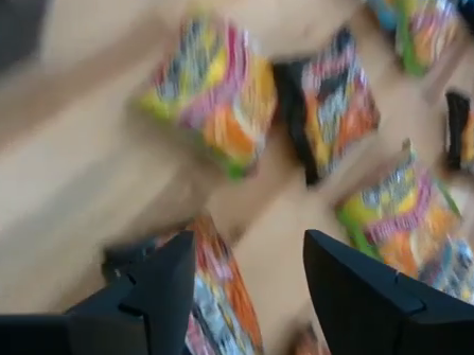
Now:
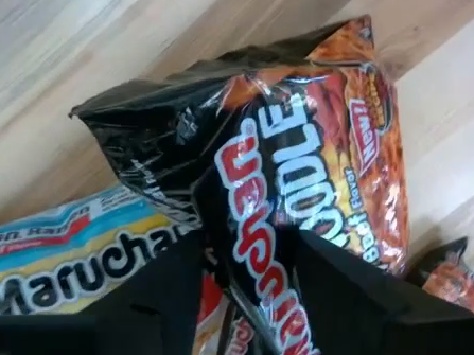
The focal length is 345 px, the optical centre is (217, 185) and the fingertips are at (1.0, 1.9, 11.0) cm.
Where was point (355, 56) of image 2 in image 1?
[207, 230]
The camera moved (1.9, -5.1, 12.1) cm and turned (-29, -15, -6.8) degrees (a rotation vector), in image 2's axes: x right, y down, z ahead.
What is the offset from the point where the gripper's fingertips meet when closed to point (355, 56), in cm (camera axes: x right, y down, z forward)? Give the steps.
In image 1: (207, 230)
Lens distortion: too large to triangulate
Depth ~ 10.9 cm
Right of the camera = (x - centre x) * depth / focal length = (355 - 217) * 10.9 / 345 = 4.4 cm
Down from the camera = (y - centre y) * depth / focal length = (56 - 185) * 10.9 / 345 = -4.1 cm
From the fingertips = (right, down, depth) - fingertips = (4.4, -4.1, 10.9) - (1.0, 1.9, 11.0) = (3.4, -6.0, -0.1) cm
Would the fingertips close on that exact spot? no
